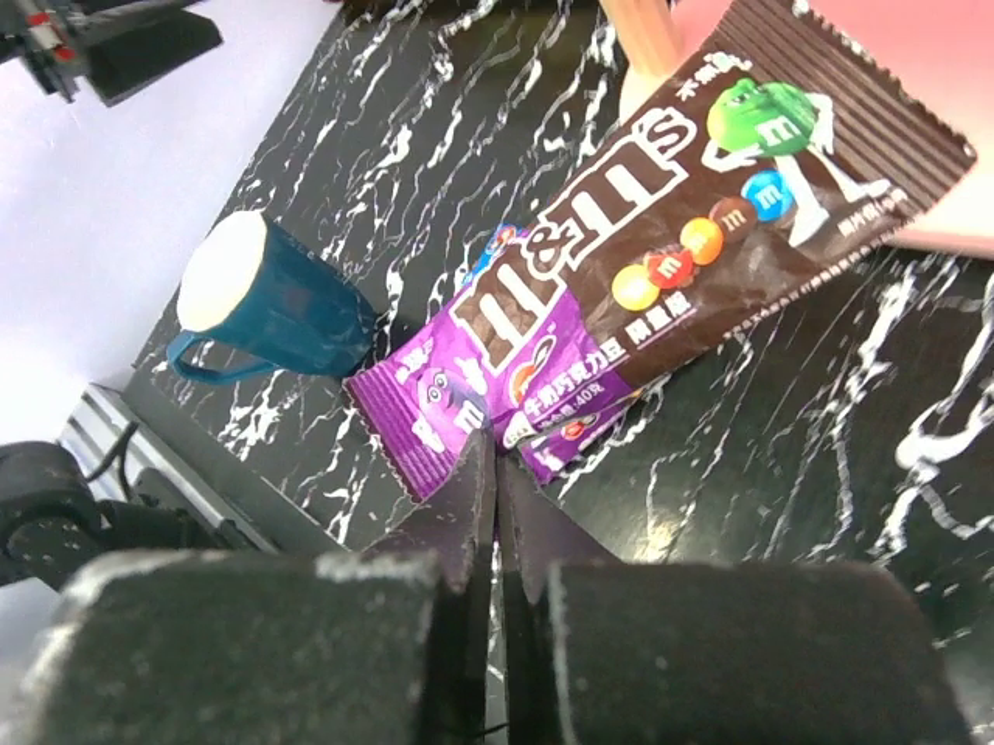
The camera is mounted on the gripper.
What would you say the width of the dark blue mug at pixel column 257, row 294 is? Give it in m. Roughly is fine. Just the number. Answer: 0.11
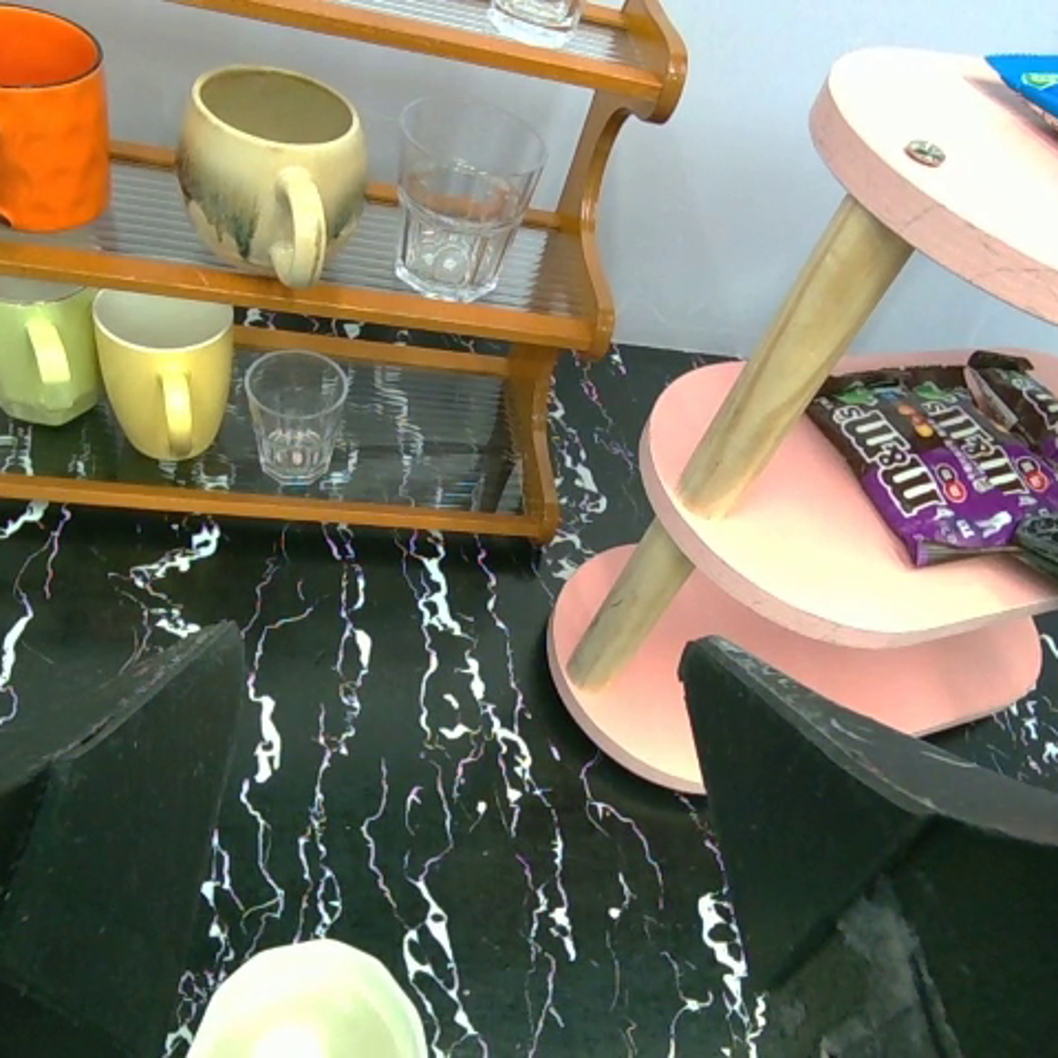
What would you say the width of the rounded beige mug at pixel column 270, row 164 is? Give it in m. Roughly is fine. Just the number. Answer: 0.10
